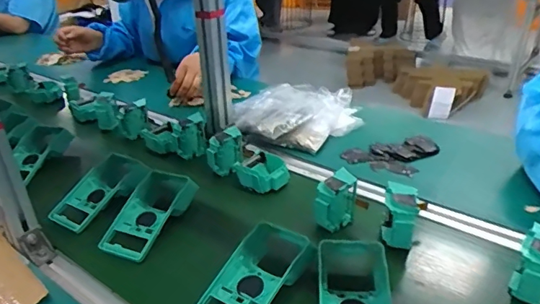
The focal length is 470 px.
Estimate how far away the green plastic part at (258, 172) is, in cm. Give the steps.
Opposite edges: (241, 185), (284, 162)
Physical size: about 8.7 cm
Size in pixels = sqrt((284 - 241)^2 + (185 - 162)^2) = 49 px
Depth = focal length * physical size / size in pixels = 470 * 8.7 / 49 = 83.4 cm
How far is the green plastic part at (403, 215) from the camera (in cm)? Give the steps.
Opposite edges: (403, 184), (396, 248)
Physical size: about 9.0 cm
Size in pixels = sqrt((403 - 396)^2 + (248 - 184)^2) = 64 px
Depth = focal length * physical size / size in pixels = 470 * 9.0 / 64 = 66.1 cm
